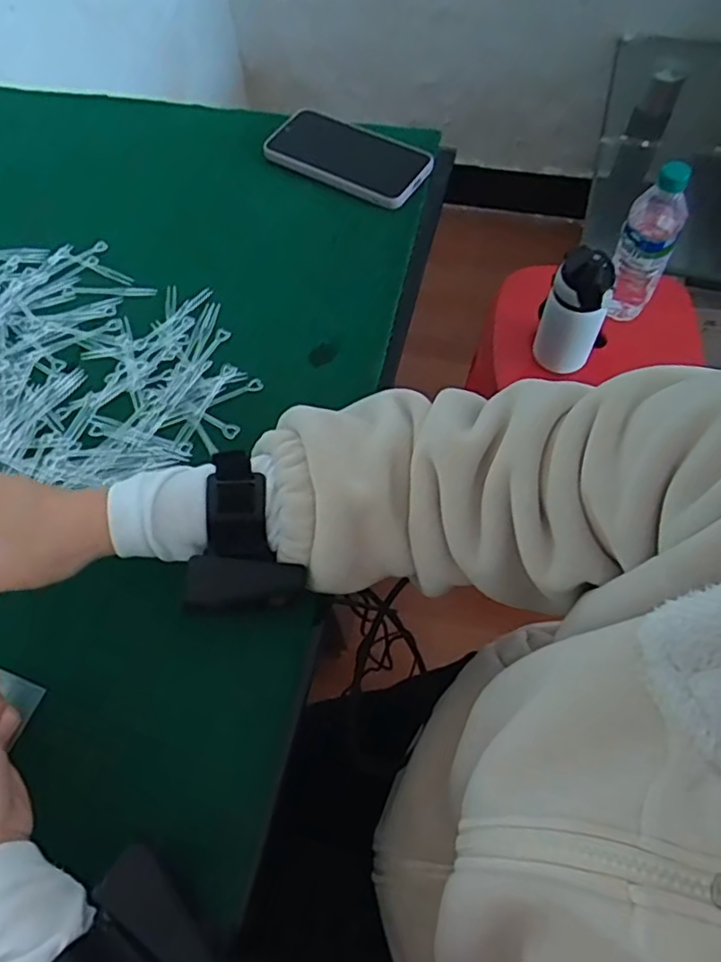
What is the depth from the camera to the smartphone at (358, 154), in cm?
62.2
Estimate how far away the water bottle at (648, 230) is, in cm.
81.5
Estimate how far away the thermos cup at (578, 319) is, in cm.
80.3
